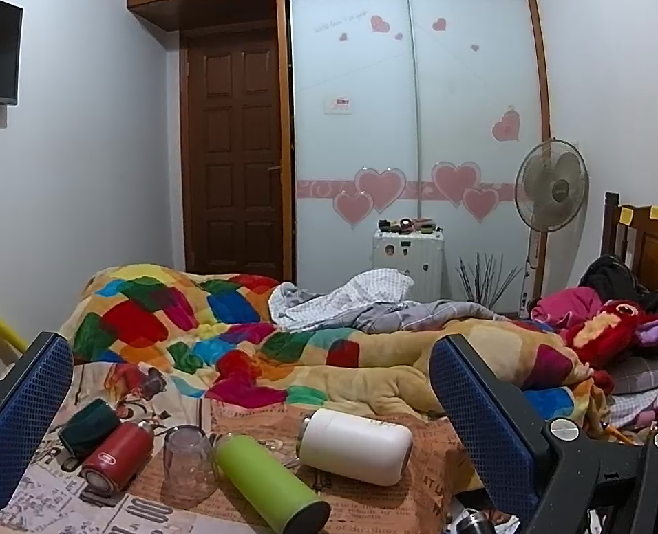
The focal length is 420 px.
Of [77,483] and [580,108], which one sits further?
[580,108]

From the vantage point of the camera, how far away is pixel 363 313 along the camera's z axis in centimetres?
111.9

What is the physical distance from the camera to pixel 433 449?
0.61 metres

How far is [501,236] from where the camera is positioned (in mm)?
2350

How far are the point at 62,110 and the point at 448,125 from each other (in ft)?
6.83

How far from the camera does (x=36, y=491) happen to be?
1.395ft

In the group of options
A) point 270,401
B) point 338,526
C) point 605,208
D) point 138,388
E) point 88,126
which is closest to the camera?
point 338,526

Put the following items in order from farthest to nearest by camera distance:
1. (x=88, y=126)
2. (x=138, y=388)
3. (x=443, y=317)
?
(x=88, y=126) > (x=443, y=317) > (x=138, y=388)

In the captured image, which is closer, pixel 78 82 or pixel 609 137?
pixel 609 137

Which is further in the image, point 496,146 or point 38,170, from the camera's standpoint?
point 496,146

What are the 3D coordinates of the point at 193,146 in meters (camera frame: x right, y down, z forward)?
(-1.018, -0.915, 3.029)

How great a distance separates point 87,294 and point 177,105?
2234 millimetres

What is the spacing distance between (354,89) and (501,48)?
93.6 centimetres

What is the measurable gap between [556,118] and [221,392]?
2.24 metres

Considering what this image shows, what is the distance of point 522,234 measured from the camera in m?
2.33

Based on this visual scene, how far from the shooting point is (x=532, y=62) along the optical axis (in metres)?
2.10

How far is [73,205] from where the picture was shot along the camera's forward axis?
1.90m

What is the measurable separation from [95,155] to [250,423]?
195.5 cm

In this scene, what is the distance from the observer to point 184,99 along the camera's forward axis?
2.94 m

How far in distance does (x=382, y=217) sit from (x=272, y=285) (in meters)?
1.14

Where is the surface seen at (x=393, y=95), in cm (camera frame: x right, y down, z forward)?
(39.0, -94.9, 224.7)

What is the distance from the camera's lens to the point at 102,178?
215.4cm

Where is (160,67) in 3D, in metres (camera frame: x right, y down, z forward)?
(-1.225, -1.498, 2.749)
